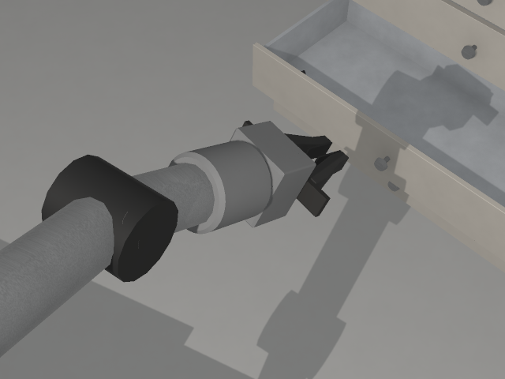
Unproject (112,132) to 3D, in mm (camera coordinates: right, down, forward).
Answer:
(-356, -145, 2041)

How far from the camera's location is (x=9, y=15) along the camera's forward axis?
7.579 feet

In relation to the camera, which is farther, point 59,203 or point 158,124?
point 158,124

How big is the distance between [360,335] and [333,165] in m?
1.12

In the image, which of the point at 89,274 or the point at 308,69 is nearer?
the point at 89,274

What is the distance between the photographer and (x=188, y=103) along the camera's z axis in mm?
2105

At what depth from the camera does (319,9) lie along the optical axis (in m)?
1.77

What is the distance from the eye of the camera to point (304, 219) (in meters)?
1.88

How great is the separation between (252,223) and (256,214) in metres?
0.02

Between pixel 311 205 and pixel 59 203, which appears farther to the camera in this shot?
pixel 311 205

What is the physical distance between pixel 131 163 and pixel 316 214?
1426mm

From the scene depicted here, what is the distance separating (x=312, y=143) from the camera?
648 millimetres

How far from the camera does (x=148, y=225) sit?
0.47 m

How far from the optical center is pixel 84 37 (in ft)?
7.40

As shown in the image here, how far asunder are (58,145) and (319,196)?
1522 mm

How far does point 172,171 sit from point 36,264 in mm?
134

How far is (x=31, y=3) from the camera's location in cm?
234.3

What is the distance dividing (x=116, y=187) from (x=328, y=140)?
0.24 meters

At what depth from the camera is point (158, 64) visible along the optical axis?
2.19 m

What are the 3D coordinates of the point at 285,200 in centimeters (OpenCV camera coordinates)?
(2.4, 0.8, 59.2)

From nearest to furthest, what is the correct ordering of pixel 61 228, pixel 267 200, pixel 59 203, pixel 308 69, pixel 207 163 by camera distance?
pixel 61 228
pixel 59 203
pixel 207 163
pixel 267 200
pixel 308 69

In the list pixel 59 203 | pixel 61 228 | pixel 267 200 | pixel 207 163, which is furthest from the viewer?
pixel 267 200

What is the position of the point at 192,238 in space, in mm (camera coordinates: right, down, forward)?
(-139, 113, 1844)
